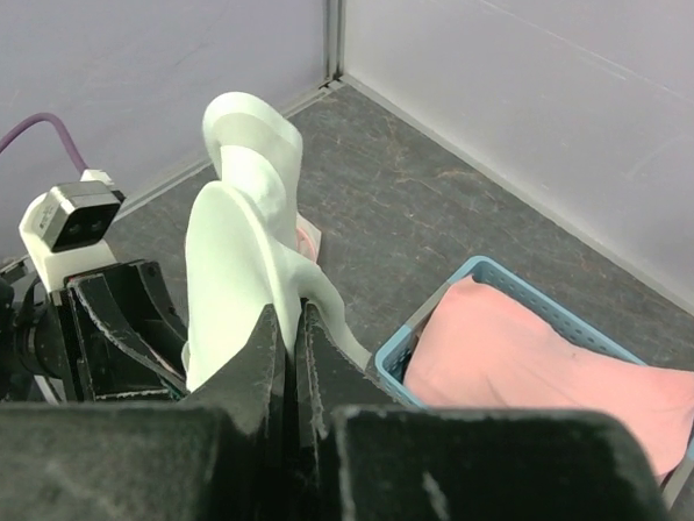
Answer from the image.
[INFO] greater camera distance (the pink cloth @ (542, 366), the spot at (430, 49)): the spot at (430, 49)
[INFO] greater camera distance (the spot at (281, 226), the spot at (631, 119)): the spot at (631, 119)
[INFO] greater camera distance (the spot at (7, 290), the spot at (491, 332)): the spot at (491, 332)
[INFO] greater camera distance (the spot at (451, 34), the blue basket @ (478, 264)): the spot at (451, 34)
[INFO] the spot at (106, 211) z-depth: 312mm
[INFO] direct distance the blue basket @ (478, 264)–the spot at (430, 49): 386mm
